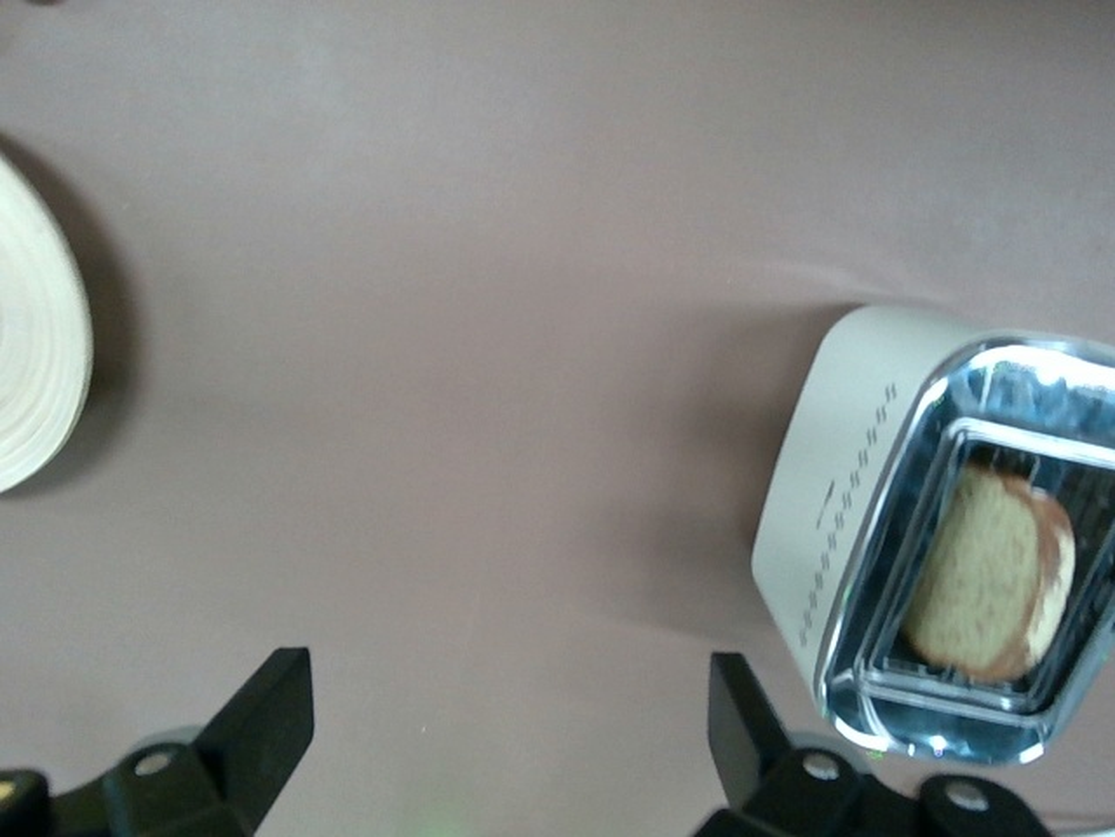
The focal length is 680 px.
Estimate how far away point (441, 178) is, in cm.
48.6
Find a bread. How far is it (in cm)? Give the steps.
Pixel: (985, 578)
Edges: (959, 673), (1034, 487)
Apparent size = √((1034 - 959)² + (673 - 487)²) = 201 px
Physical size ≈ 10.5 cm
Depth = focal length · physical size / apparent size = 680 · 10.5 / 201 = 35.5 cm
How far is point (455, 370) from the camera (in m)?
0.523
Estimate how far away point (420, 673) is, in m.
0.595
